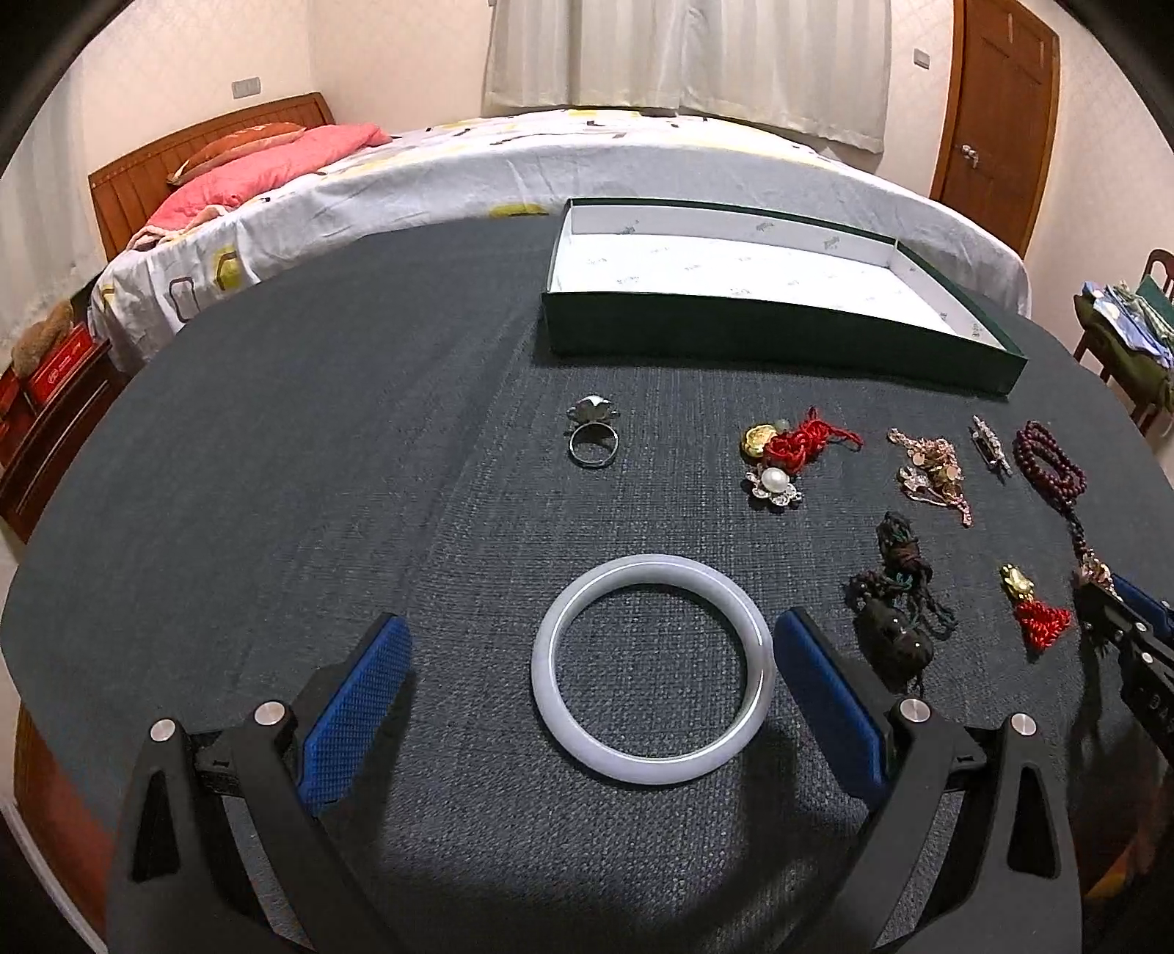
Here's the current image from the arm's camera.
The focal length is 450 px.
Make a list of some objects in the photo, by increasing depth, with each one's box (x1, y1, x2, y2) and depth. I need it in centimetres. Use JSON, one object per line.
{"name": "white jade bangle", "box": [531, 555, 776, 785], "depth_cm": 13.4}
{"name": "red tassel charm", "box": [763, 407, 864, 477], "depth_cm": 16.5}
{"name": "rose gold chain", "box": [888, 429, 972, 527], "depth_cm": 16.5}
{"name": "silver ring", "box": [568, 420, 619, 469], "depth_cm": 18.5}
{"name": "green white box", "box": [543, 199, 1027, 395], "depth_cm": 28.5}
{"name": "bed", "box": [90, 93, 1030, 371], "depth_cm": 46.5}

